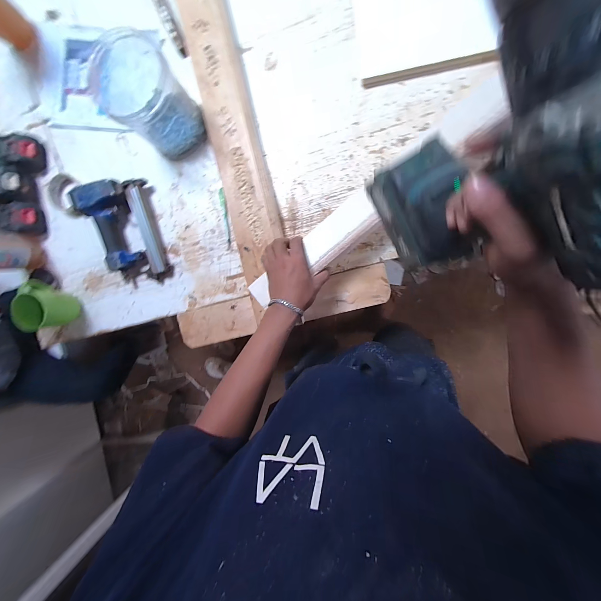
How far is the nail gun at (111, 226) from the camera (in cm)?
57.2
